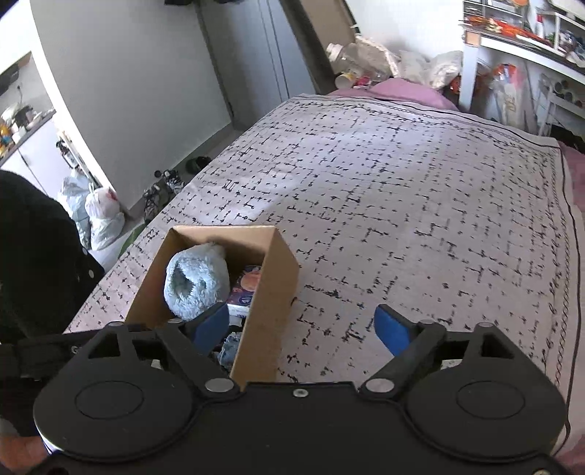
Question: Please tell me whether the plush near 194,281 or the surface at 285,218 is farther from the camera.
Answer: the surface at 285,218

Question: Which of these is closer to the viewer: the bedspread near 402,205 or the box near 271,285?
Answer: the box

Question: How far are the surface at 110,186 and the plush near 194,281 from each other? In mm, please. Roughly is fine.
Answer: roughly 1257 millimetres

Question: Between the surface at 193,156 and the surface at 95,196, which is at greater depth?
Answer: the surface at 193,156

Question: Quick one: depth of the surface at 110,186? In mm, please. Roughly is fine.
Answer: roughly 1142 millimetres

